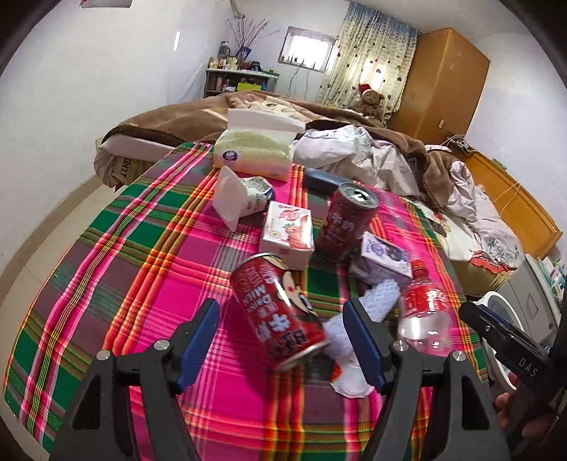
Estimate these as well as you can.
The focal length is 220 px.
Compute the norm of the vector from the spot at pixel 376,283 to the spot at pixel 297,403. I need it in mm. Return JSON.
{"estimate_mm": 156}
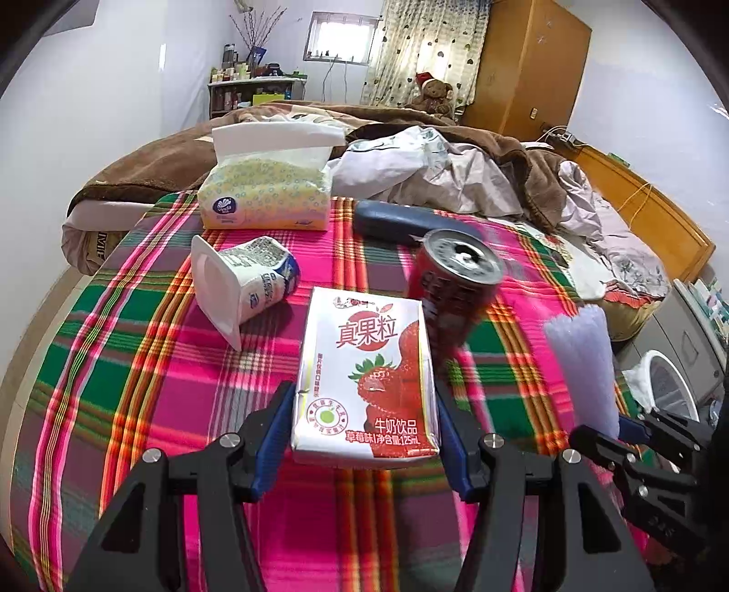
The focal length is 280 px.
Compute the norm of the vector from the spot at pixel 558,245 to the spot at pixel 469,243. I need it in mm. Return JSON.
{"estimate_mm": 802}
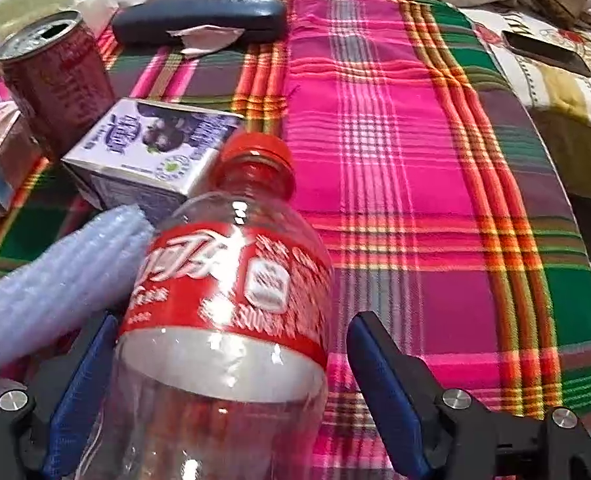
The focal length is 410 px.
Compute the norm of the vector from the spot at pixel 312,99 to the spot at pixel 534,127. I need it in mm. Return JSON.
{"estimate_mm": 144}
